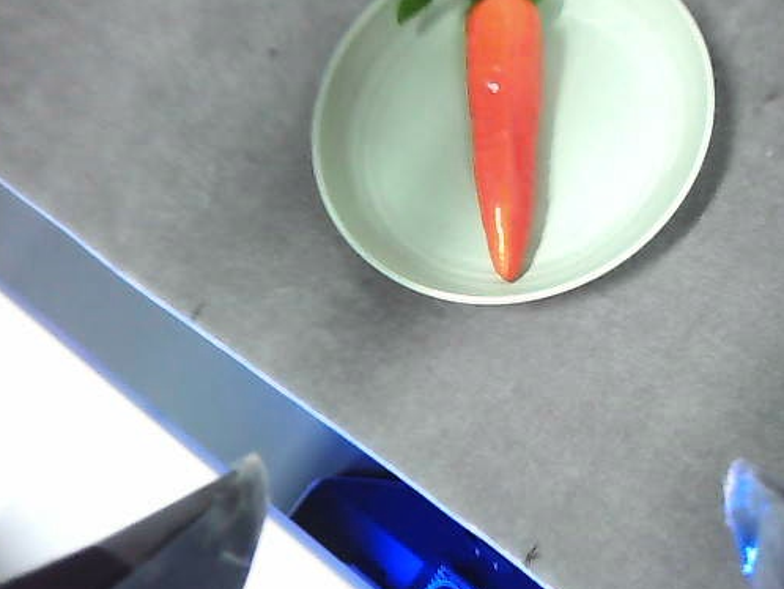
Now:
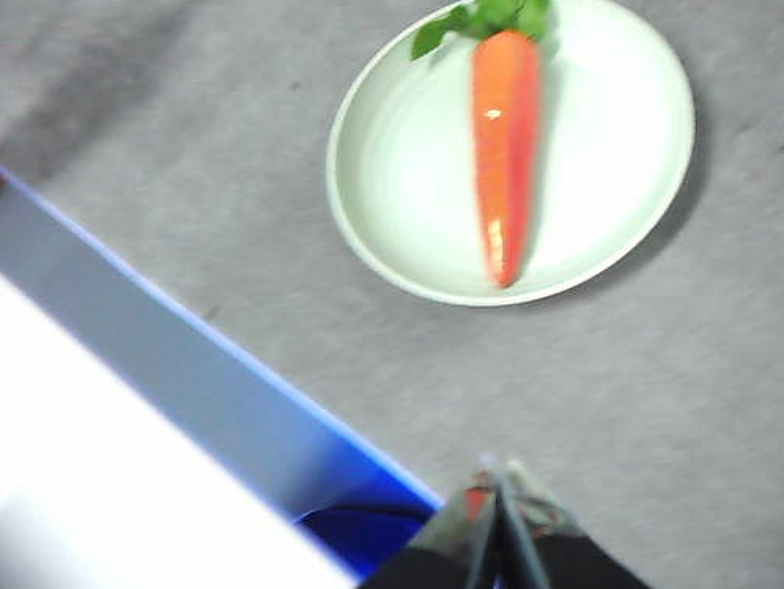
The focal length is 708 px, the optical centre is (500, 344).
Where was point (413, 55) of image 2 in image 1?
[401, 17]
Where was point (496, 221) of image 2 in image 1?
[499, 208]
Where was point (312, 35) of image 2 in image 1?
out of view
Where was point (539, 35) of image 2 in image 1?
out of view
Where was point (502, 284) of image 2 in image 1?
[507, 279]
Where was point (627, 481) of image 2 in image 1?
[648, 492]
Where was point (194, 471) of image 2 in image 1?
[186, 483]
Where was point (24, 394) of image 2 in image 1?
[2, 401]
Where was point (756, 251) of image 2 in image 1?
out of view
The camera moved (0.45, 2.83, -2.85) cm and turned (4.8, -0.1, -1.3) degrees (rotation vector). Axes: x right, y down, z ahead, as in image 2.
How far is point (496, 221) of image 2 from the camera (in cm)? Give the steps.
In image 1: (499, 208)
Lens distortion: small
With the camera's turn undone = (499, 208) rotated by (-4.8, 0.1, 1.3) degrees = (503, 269)
Disparity in y = 269 - 221 = 48 px
Pixels from centre = 269 - 344 = -75 px
Depth = (focal length * move down - pixels from centre * move ahead) / disparity = (708 * 2.83 - (-75) * (-2.85)) / 48 = (2003.64 - 213.75) / 48 = 1789.89 / 48 = 37.3 cm
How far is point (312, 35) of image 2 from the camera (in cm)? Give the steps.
In image 1: out of view, so can't triangulate
Depth ~ 46.6 cm
